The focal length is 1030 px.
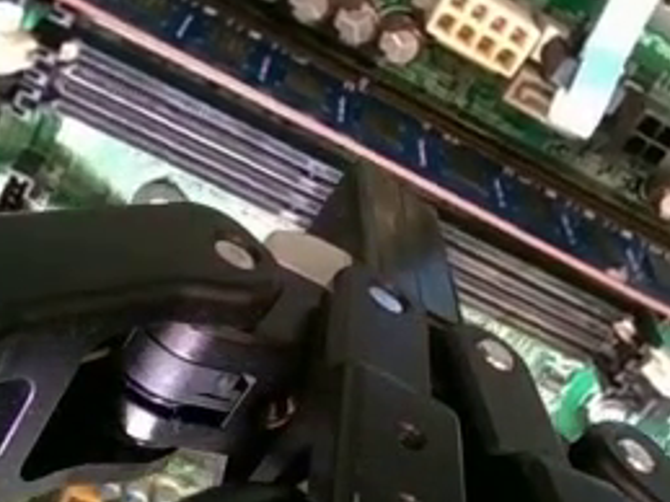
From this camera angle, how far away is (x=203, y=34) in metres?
0.172

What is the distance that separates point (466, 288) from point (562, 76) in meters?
0.055

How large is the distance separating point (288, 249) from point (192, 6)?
0.222ft

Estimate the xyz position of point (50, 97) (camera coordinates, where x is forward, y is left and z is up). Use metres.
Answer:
(0.195, 0.054, 0.029)

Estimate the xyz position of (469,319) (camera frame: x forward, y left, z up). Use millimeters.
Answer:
(223, -29, -15)

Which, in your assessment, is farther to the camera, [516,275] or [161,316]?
[516,275]

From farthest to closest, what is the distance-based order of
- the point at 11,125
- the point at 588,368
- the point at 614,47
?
the point at 588,368 → the point at 11,125 → the point at 614,47

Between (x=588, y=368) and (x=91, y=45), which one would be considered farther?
(x=588, y=368)

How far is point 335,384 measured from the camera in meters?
0.097

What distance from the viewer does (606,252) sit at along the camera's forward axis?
190 mm

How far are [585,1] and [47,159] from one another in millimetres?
110

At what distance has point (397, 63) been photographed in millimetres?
195

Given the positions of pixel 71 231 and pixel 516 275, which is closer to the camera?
pixel 71 231

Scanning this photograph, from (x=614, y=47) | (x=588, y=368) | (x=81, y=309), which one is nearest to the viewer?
(x=81, y=309)

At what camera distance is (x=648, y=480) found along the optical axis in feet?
0.369

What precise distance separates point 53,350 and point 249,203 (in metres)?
0.121

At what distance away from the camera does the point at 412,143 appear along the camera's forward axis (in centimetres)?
18.1

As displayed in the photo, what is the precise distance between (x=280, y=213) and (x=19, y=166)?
5.4 centimetres

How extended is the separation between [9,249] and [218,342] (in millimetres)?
24

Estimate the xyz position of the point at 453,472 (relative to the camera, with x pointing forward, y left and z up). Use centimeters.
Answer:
(9.0, -1.0, -1.9)

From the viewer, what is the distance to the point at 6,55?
7.14 inches

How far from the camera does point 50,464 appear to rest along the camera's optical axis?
99 mm

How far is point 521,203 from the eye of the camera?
186mm
